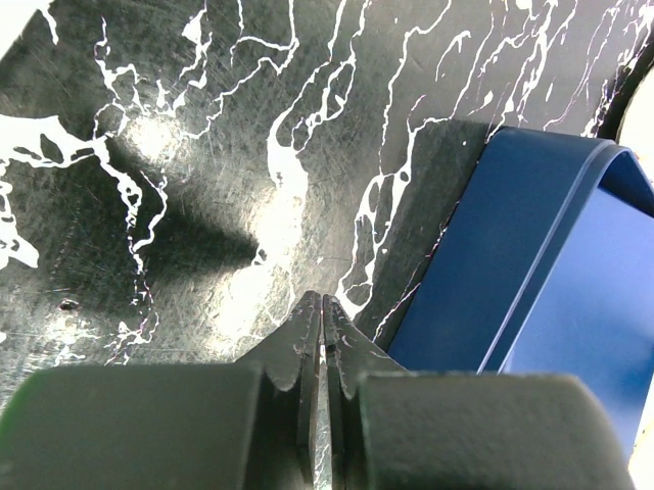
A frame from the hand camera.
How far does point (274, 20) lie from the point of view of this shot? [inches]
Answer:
roughly 5.1 inches
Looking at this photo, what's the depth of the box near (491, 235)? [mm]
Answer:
roughly 202 millimeters
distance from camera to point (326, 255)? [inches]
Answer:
roughly 7.0 inches
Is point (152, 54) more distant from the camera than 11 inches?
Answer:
no
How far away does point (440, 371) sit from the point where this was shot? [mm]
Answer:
roughly 205 millimeters
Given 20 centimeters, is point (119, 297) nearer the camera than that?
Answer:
yes
